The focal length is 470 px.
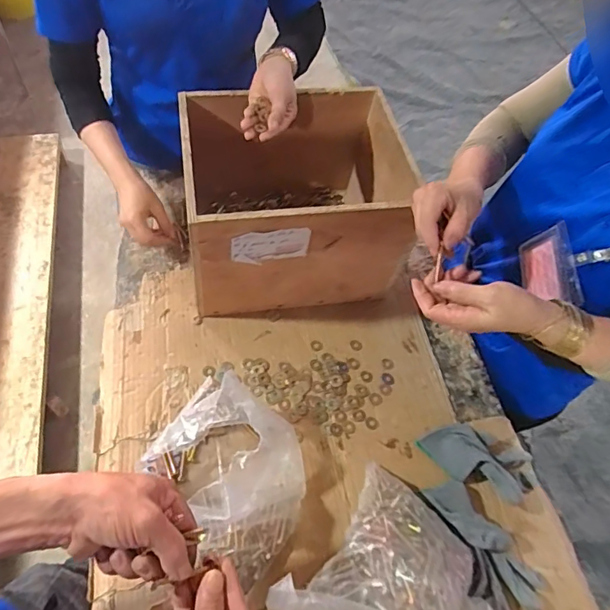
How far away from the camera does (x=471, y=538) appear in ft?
2.001

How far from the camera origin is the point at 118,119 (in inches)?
33.05

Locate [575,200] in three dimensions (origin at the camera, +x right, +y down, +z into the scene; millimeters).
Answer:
(310, -122, 557)

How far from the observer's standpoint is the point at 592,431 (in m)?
1.494

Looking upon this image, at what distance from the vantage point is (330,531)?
2.078 ft

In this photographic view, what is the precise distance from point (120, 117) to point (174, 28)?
0.704ft

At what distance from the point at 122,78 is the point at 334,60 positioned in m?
1.883

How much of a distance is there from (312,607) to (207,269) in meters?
0.400

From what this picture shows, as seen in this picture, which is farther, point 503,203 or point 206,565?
point 503,203

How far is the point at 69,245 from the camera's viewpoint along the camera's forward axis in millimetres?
1693

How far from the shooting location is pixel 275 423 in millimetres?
676

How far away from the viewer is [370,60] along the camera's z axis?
2.360m

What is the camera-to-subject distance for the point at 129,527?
0.383 m

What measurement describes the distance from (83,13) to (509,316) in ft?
2.389

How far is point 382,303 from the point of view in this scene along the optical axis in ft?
2.659

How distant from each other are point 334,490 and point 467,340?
0.327 metres

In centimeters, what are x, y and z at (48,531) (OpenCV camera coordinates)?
(-20.7, 18.2, 38.2)

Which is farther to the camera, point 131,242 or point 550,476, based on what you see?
point 550,476

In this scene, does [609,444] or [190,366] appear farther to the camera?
[609,444]

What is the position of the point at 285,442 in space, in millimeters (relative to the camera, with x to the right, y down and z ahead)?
(-28, 186, 660)

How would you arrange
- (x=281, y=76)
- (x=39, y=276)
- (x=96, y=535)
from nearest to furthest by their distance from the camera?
(x=96, y=535) → (x=281, y=76) → (x=39, y=276)

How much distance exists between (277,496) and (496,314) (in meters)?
0.350

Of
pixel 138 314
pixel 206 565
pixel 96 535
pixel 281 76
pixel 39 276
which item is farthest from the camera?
pixel 39 276
